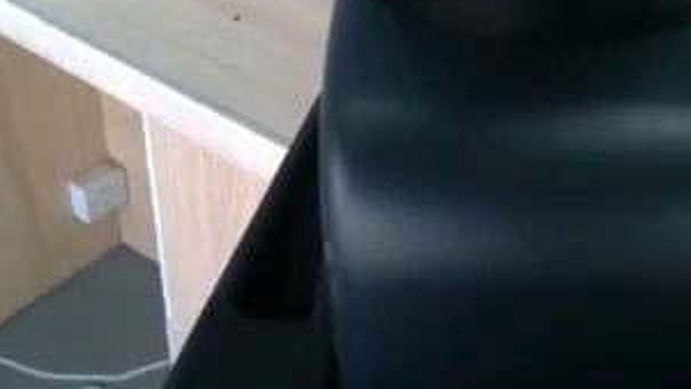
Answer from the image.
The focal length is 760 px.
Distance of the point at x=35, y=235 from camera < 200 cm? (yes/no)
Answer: Yes.
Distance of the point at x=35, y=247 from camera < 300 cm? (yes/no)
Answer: Yes.
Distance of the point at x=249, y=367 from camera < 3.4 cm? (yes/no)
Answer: No.
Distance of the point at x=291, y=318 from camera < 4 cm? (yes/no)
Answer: No.
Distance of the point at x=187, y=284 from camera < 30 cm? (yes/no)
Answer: No.
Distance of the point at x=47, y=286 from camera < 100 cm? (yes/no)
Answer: No.
